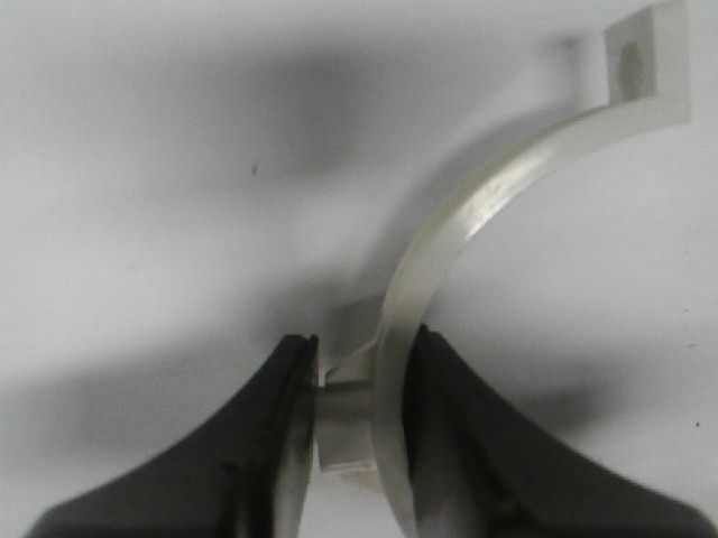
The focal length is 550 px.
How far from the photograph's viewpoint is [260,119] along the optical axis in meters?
0.12

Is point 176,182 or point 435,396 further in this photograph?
point 176,182

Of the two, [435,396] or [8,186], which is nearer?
[435,396]

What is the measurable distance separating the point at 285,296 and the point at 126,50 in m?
0.06

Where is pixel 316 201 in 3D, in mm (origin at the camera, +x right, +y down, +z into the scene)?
(-10, -10, 128)

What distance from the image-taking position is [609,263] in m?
0.14

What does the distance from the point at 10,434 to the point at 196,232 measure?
2.43 inches

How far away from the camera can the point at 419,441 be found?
106 mm

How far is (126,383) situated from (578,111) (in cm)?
12.4

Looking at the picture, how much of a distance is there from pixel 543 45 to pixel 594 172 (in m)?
0.03

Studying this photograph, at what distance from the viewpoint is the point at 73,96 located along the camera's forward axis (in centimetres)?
11.6

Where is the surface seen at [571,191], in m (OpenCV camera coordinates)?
(0.053, -0.013, 0.138)

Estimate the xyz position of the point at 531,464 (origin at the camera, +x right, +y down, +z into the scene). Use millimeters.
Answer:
(22, 28, 71)

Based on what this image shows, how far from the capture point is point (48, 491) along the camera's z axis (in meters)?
0.13

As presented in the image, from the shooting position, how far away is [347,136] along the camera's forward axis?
0.415 feet

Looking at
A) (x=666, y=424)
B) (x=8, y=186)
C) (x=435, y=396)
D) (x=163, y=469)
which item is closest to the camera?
(x=163, y=469)

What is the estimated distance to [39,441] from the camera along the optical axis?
0.13 metres

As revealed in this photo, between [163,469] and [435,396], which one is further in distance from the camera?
[435,396]

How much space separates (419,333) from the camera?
118 mm

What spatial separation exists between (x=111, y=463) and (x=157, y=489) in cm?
7.9

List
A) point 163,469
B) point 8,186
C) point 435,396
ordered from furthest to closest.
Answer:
1. point 8,186
2. point 435,396
3. point 163,469

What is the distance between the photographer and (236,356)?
0.13 m

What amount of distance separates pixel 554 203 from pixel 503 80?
3.3cm
